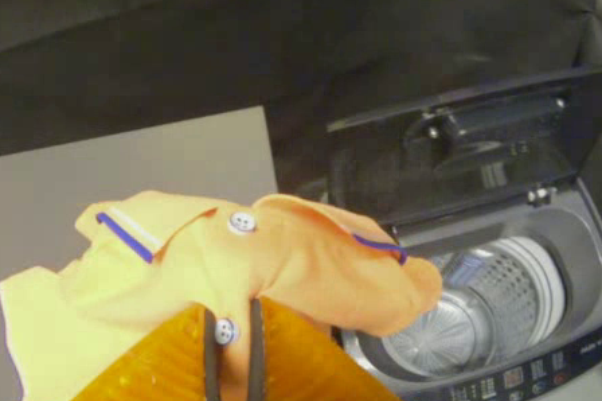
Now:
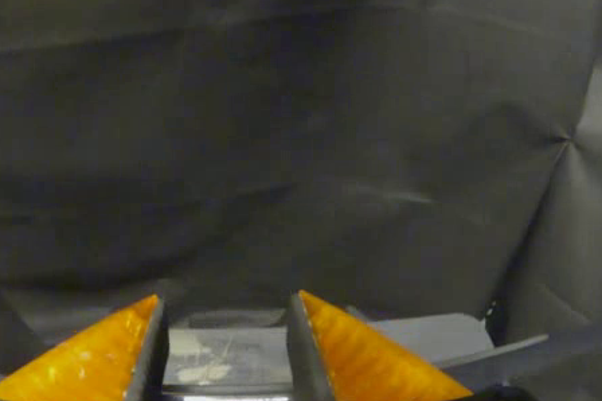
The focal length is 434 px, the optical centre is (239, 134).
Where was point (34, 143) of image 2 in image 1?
[192, 64]
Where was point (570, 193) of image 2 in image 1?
[596, 51]
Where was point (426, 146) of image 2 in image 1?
[483, 20]
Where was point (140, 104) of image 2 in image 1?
[280, 17]
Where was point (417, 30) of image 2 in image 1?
out of view
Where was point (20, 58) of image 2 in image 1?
[178, 0]
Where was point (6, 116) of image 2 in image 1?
[165, 48]
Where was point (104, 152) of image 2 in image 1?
[251, 59]
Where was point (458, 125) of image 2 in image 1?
[505, 4]
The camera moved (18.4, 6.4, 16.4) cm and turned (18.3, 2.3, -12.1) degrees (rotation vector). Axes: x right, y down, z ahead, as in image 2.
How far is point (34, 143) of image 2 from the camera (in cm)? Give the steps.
Same point in image 1: (192, 64)
Lens distortion: too large to triangulate
Depth by eye: about 55.8 cm
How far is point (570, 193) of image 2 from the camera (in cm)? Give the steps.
Same point in image 1: (596, 51)
Lens distortion: too large to triangulate
Depth by eye: about 50.5 cm
